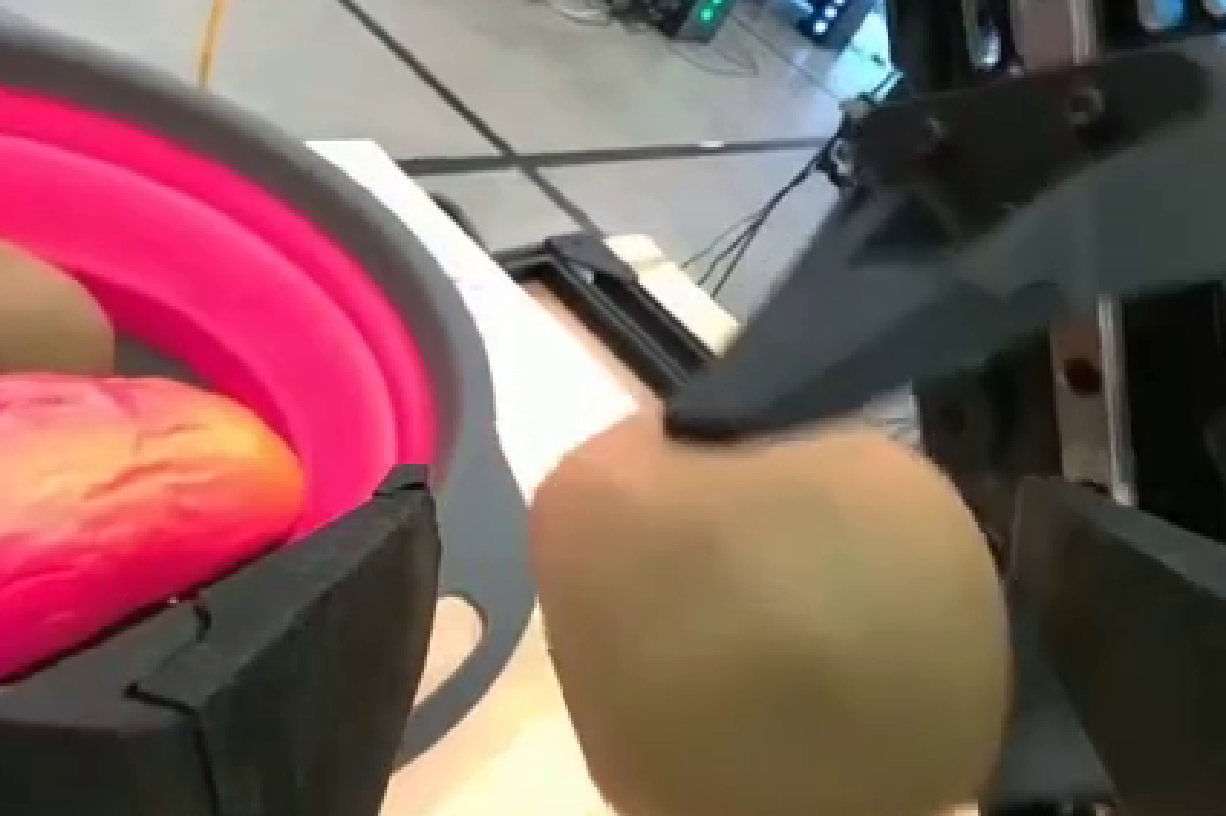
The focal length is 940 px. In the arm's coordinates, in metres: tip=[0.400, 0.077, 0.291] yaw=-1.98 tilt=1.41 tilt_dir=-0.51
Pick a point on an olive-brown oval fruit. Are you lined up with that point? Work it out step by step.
Olive-brown oval fruit: pixel (763, 641)
Spot straight below the gripper: (725, 509)
Offset right in the picture ≈ -0.003 m
Offset up in the picture ≈ -0.026 m
Picture right, in the arm's axes = (cos(yaw), sin(yaw)) = (cos(-1.98), sin(-1.98)) = (-0.398, -0.917)
Picture up, in the arm's axes = (-sin(yaw), cos(yaw)) = (0.917, -0.398)
Move = offset right · picture right + offset up · picture up = -0.003 · (-0.398, -0.917) + (-0.026) · (0.917, -0.398) = (-0.023, 0.013) m
Goal = tip + move = (0.400, 0.077) + (-0.023, 0.013) = (0.377, 0.090) m
Length of the move = √((-0.023)² + 0.013²) = 0.026 m
Lined up (within 0.02 m)? 0.026 ≥ 0.02, so no
